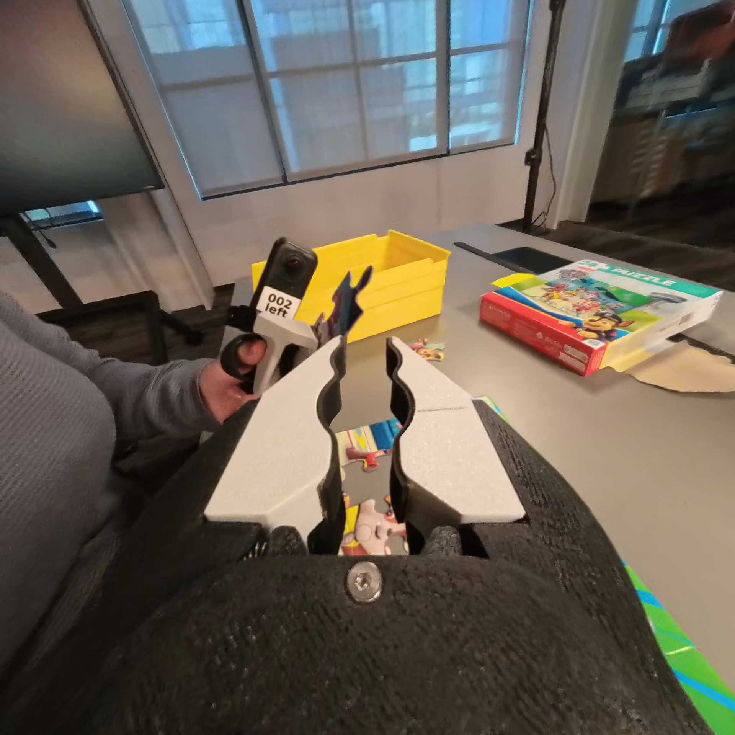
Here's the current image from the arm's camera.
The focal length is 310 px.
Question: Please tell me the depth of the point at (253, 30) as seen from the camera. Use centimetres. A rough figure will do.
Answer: 217 cm

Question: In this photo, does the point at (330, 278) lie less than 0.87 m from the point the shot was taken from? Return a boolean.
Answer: True

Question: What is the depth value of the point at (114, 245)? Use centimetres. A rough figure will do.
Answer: 246 cm

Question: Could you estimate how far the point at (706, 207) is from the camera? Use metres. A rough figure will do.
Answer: 2.78 m

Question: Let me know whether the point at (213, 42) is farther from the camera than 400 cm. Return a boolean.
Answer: False

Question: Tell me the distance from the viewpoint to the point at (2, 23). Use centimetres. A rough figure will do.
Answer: 94 cm

